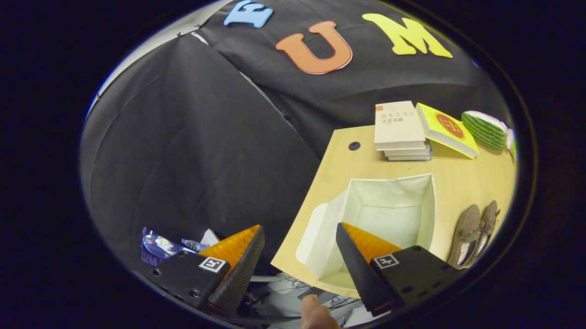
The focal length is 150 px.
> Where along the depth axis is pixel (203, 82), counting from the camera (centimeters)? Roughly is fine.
I'd say 54 centimeters.
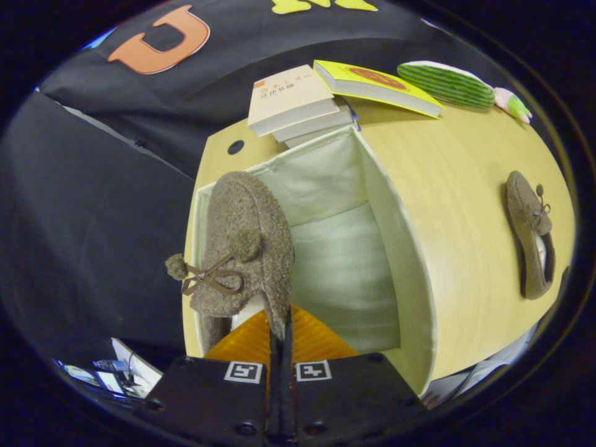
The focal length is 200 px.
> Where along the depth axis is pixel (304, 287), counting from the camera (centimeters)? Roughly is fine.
I'd say 30 centimeters.
